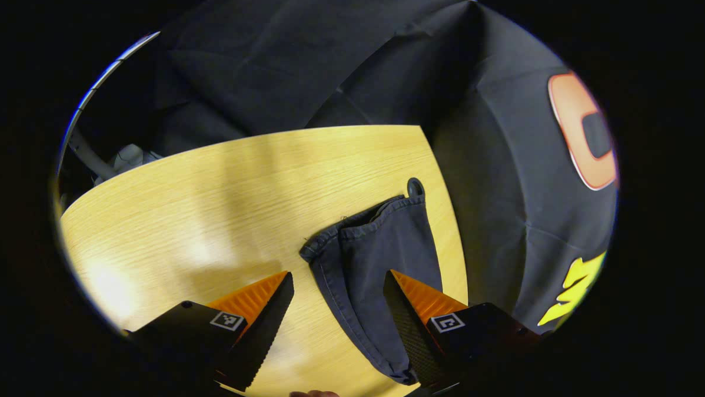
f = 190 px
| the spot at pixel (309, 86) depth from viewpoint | 51 cm |
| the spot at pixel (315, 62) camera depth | 42 cm |
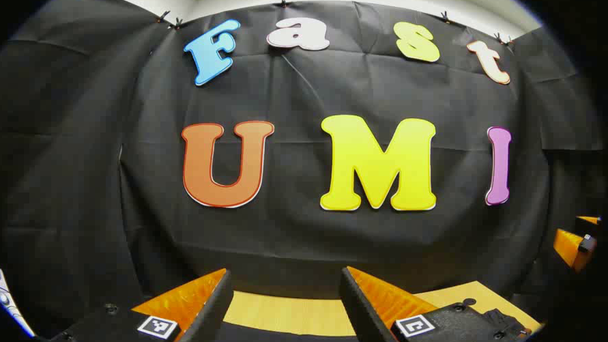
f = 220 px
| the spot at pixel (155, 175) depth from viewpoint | 68 cm |
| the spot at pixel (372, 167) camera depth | 71 cm |
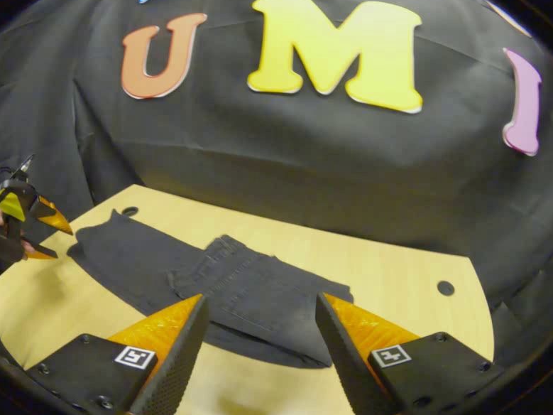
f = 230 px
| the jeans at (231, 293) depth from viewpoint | 33 cm |
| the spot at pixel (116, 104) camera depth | 52 cm |
